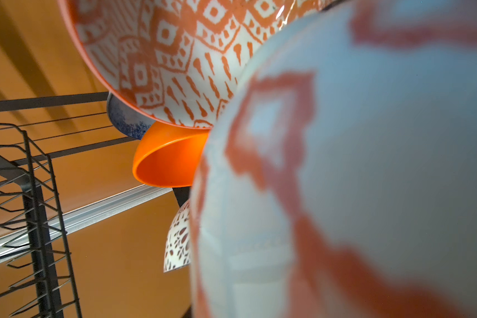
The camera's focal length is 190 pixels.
L/R offset from the jaws to the dish rack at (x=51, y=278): left by 9.9 inches
gripper approach distance the dish rack: 3.1 inches
Wrist image vertical direction from the gripper's centerline for the dish rack: down
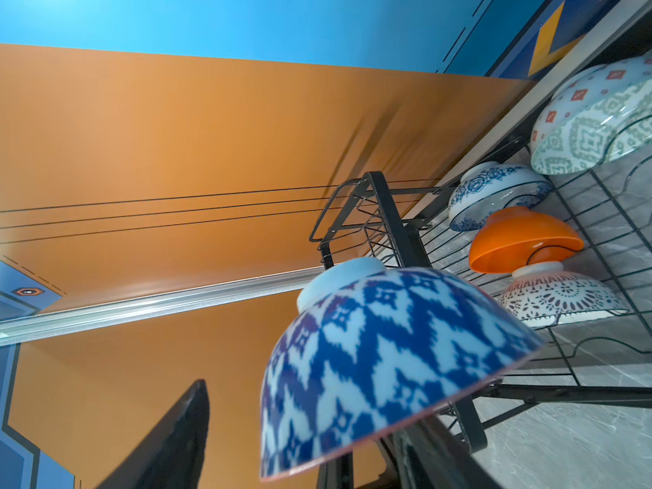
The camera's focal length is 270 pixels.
L/R offset from the jaws to the blue-and-white floral bowl at (x=496, y=186): right by 9.3 inches
gripper approach distance the plain orange bowl at (x=520, y=238): 8.1 inches
